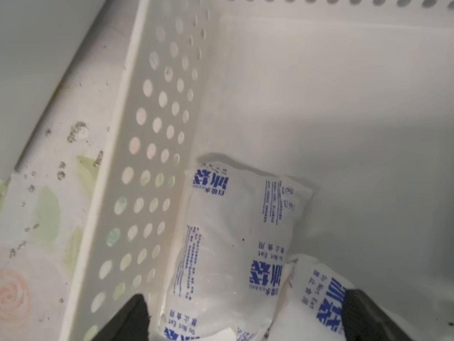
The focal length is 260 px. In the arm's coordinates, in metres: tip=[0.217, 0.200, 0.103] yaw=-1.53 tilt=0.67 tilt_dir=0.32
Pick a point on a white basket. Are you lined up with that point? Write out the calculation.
White basket: at (347, 17)
Where the gripper would land if lowered straight down: (264, 265)
Error right in the picture ≈ 0.061 m
Error up in the picture ≈ 0.163 m
Picture right, in the arm's axes = (cos(yaw), sin(yaw)) = (cos(-1.53), sin(-1.53)) = (0.041, -0.999)
Picture up, in the arm's axes = (-sin(yaw), cos(yaw)) = (0.999, 0.041)
Move = error right * picture right + error up * picture up = 0.061 * (0.041, -0.999) + 0.163 * (0.999, 0.041) = (0.165, -0.054) m
Goal = tip + move = (0.217, 0.200) + (0.165, -0.054) = (0.382, 0.146) m
Length of the move = sqrt(0.165^2 + (-0.054)^2) = 0.174 m
Lined up (within 0.02 m)? 0.174 >= 0.02, so no
